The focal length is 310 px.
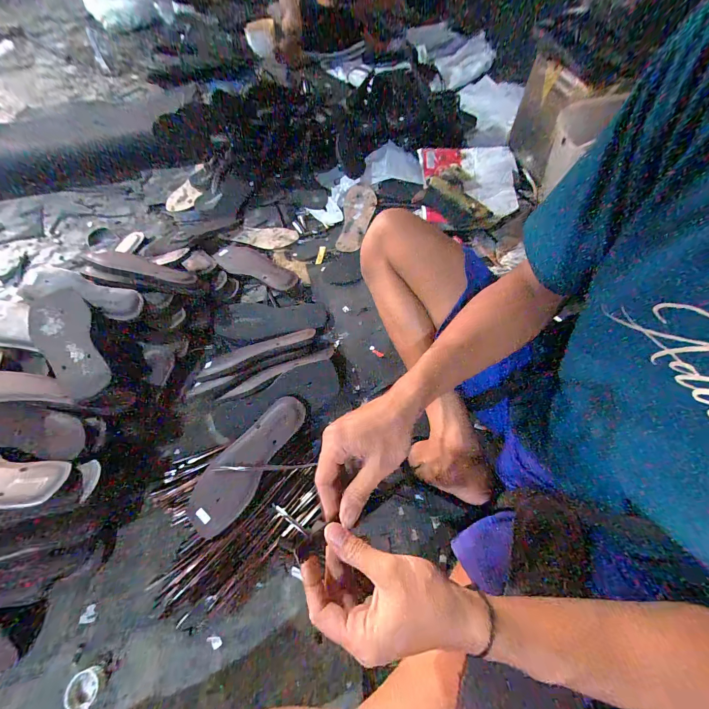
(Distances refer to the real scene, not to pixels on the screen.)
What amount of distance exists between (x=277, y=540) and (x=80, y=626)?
0.299 m

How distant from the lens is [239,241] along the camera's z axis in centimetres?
83.9

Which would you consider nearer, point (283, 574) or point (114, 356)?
point (283, 574)

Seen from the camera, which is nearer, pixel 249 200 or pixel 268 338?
pixel 268 338

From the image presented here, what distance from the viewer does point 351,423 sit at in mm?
301

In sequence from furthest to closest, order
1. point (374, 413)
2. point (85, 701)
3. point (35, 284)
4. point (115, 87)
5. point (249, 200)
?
1. point (115, 87)
2. point (249, 200)
3. point (35, 284)
4. point (85, 701)
5. point (374, 413)

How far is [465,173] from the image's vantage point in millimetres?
753

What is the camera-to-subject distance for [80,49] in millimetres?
1335

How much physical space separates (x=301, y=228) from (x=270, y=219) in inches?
3.93

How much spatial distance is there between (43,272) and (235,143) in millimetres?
558

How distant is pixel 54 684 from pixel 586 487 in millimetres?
731

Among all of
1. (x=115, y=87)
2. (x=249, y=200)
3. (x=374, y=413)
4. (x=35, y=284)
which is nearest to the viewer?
(x=374, y=413)

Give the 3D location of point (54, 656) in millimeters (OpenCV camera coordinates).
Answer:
(-426, 428, 446)

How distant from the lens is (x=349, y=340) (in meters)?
0.671

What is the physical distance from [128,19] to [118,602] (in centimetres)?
226.6

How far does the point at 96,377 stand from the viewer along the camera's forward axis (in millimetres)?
517

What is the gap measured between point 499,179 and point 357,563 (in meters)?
0.838

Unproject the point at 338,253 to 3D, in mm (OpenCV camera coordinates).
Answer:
(-41, -258, 806)

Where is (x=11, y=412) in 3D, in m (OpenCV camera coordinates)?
(-0.500, 0.084, 0.458)

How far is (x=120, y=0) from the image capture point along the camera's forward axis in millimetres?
1348

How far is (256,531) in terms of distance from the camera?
507 millimetres

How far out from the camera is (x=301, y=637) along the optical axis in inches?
18.04
